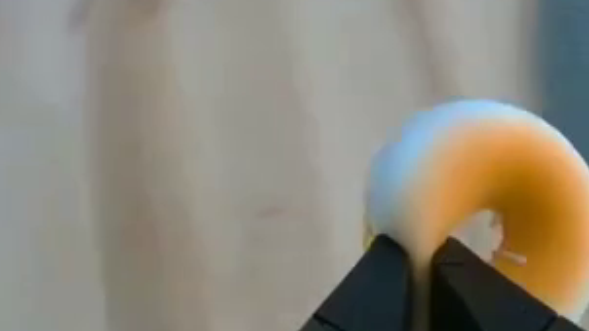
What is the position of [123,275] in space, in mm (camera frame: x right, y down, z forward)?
(-52, 34, 201)

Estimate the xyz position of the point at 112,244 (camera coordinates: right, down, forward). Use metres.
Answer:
(-0.056, 0.024, 0.204)

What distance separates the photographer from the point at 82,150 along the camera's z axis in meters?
0.212

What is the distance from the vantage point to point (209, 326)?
0.630ft

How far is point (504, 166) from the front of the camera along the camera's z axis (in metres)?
0.101

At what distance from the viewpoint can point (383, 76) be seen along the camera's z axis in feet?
0.620

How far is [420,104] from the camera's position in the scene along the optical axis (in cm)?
18.4

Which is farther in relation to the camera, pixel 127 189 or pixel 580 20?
pixel 127 189

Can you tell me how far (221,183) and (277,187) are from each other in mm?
18

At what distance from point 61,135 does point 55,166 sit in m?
0.010

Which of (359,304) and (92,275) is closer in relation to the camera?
(359,304)

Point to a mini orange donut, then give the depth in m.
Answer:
(498,205), 0.103 m

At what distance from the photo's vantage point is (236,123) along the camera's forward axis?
199mm

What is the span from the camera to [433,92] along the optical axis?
18.4 centimetres

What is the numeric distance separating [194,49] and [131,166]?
42 mm

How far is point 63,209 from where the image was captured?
211mm

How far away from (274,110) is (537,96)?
79 millimetres

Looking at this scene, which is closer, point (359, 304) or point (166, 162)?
point (359, 304)
